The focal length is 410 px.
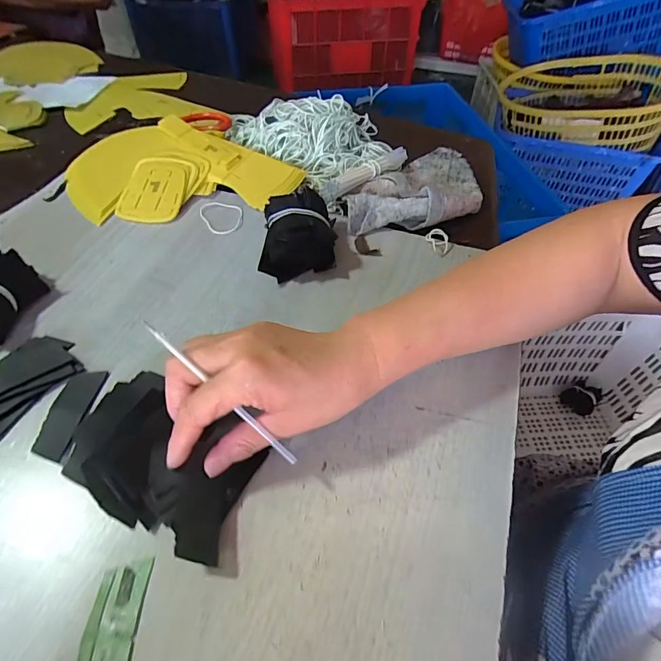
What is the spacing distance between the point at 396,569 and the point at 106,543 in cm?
17.9

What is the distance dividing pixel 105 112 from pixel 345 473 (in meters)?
0.662

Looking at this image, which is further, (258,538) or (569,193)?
(569,193)

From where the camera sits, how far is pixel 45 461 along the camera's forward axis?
28.5 cm

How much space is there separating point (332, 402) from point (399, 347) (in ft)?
0.187

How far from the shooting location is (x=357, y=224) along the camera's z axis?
446 mm

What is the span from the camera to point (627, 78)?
1627mm

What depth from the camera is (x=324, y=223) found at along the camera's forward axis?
1.345ft

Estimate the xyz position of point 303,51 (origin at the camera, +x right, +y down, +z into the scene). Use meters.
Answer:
(-0.137, -1.425, 2.106)

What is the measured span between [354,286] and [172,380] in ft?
0.656

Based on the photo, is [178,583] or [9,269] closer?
[178,583]

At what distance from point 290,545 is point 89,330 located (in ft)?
0.822

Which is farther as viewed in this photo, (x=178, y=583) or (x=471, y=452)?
(x=471, y=452)

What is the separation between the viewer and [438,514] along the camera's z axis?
0.268 meters

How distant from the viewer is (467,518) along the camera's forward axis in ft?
0.870

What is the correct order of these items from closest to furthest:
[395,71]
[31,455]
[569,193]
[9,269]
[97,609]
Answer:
1. [97,609]
2. [31,455]
3. [9,269]
4. [569,193]
5. [395,71]

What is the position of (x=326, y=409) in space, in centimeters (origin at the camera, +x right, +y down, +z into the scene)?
(-0.3, 5.0, 25.8)

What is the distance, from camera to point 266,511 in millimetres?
267

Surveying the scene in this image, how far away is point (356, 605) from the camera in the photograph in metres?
0.237

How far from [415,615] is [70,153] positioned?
0.654m

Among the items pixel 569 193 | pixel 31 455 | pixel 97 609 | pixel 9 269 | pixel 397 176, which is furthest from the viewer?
pixel 569 193

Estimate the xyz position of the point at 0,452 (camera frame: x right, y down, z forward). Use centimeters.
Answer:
(-23.2, 8.6, 29.0)

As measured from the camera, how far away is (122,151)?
1.674 ft
